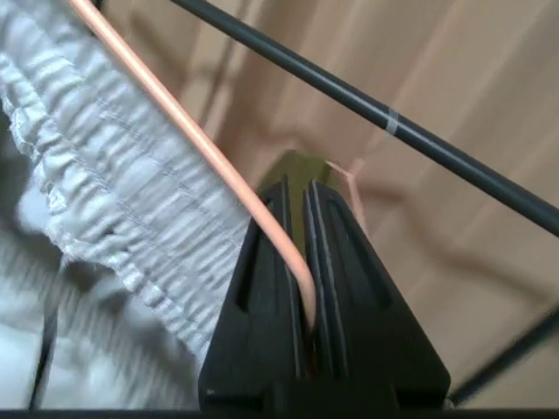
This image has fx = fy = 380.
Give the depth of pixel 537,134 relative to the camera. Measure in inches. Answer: 19.0 inches.
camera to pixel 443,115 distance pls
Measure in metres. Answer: 0.536 metres.
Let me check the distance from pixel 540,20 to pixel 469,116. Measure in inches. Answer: 5.1 inches.
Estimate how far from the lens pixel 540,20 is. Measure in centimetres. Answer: 44.4 centimetres.
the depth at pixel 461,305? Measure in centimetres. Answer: 62.8 centimetres.
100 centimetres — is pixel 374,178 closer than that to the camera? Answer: Yes.
